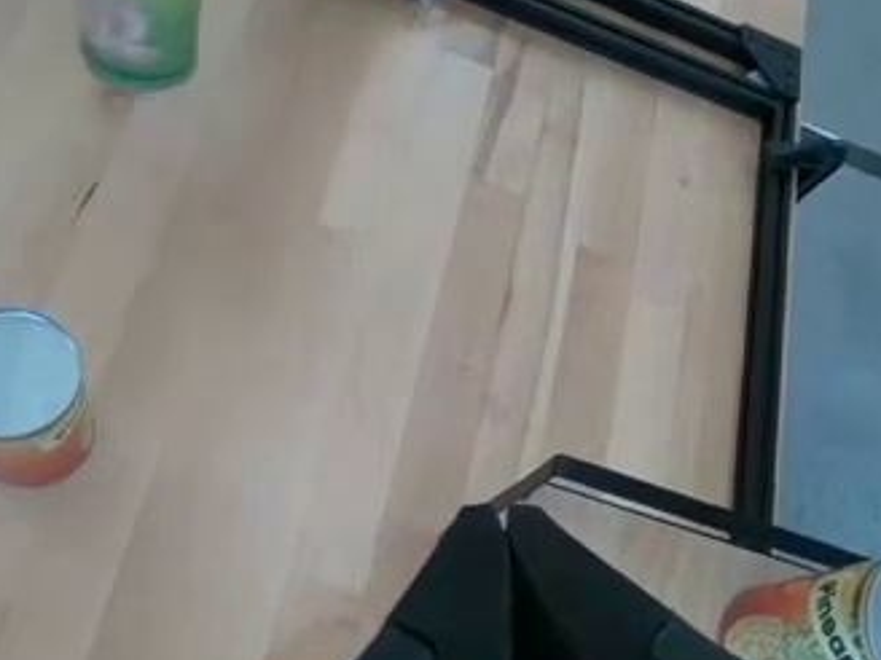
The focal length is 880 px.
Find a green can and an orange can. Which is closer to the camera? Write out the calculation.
Green can: pixel (124, 55), depth ≈ 49.6 cm
Orange can: pixel (4, 368), depth ≈ 42.0 cm
Depths: 42.0 < 49.6
Closer to the camera: orange can
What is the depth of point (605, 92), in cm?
71.7
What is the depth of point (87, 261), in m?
0.549
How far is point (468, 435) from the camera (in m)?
0.580
